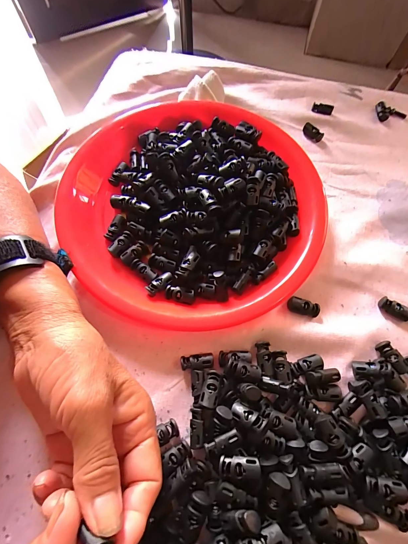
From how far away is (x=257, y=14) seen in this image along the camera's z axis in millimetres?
1300

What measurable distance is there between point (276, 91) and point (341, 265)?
277 millimetres

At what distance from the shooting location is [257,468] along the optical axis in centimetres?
16.6

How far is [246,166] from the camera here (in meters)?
0.257

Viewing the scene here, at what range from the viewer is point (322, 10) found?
109.3cm

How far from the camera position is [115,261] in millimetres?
251

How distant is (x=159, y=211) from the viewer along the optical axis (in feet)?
0.838

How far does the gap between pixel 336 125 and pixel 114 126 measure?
0.279 meters

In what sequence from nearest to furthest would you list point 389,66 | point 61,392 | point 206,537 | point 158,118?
point 61,392 → point 206,537 → point 158,118 → point 389,66

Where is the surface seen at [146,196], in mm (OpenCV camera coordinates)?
(-57, -73, 255)

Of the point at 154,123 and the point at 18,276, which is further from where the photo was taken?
the point at 154,123

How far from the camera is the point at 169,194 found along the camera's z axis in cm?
26.1

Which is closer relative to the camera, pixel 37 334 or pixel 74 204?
pixel 37 334

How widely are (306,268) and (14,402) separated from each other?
27.0 centimetres

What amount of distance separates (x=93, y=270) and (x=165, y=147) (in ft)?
0.478

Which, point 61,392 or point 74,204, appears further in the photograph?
point 74,204

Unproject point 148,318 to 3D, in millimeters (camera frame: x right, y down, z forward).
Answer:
(-46, 39, 214)

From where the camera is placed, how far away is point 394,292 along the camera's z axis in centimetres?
25.0

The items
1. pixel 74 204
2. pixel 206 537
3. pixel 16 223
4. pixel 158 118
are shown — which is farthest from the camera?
pixel 158 118

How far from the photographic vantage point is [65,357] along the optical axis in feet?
0.507

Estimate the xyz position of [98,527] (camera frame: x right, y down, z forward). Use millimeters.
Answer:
(-51, 125, 124)

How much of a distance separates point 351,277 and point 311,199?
8.7cm

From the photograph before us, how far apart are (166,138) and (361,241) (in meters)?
0.234
